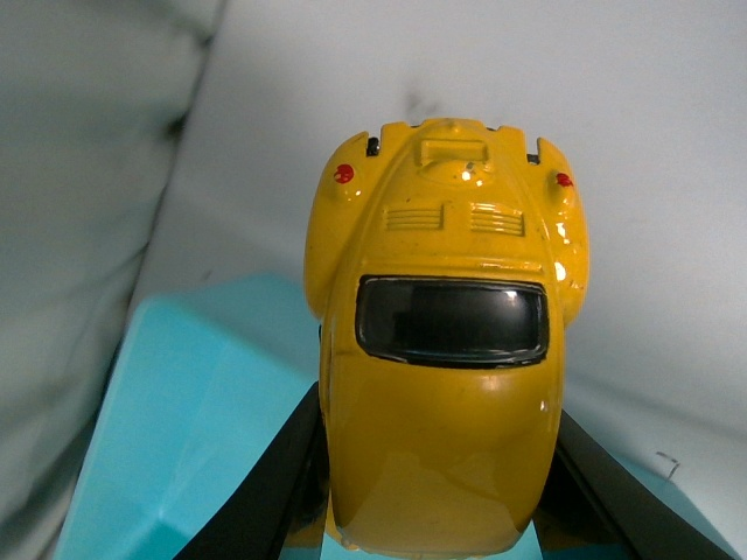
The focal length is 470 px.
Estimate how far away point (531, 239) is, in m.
0.068
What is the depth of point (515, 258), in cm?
6.6
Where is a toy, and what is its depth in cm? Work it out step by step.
Pixel: (447, 273)
Edge pixels: (321, 338), (563, 338)
Size in the image = 563 − 321 = 242 px
Physical size ≈ 3.5 cm
Distance = focal length × physical size / size in the image = 470 × 3.5 / 242 = 6.8 cm
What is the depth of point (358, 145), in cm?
7.3
